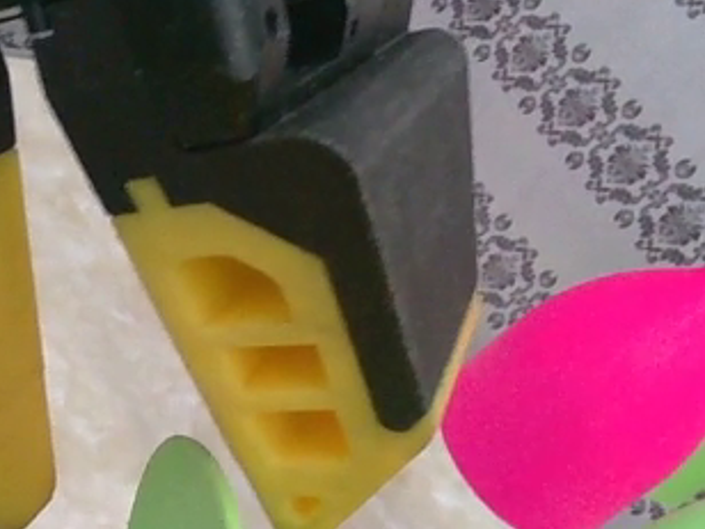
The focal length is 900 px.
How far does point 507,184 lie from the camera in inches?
30.24

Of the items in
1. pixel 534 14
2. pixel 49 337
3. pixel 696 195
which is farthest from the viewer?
pixel 534 14

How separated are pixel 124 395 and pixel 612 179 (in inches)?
16.71

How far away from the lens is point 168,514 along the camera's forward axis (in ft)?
0.42

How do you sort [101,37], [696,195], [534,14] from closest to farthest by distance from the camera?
[101,37] < [696,195] < [534,14]

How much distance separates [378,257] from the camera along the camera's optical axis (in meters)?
0.08

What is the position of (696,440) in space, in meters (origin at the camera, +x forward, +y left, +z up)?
(0.330, -0.119, -0.062)

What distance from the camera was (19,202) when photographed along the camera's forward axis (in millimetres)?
144

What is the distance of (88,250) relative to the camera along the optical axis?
54.4 cm

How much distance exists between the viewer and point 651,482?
33.2 centimetres

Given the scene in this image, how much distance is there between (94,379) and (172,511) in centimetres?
37.2

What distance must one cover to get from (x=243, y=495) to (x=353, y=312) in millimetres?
436

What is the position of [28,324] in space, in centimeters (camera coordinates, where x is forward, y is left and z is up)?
(14.4, 5.4, -1.0)

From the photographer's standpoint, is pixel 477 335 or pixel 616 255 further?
pixel 477 335

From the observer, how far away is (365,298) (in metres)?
0.09

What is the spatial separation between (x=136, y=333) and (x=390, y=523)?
0.20 metres

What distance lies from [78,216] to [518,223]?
1.217ft

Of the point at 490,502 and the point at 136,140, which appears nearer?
the point at 136,140

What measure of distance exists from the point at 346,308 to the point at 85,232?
498 millimetres

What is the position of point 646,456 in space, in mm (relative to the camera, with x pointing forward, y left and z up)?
(321, -100, -66)

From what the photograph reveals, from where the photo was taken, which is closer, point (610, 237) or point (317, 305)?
point (317, 305)

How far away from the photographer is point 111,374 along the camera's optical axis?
48.9 centimetres

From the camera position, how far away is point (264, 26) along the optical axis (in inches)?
2.91
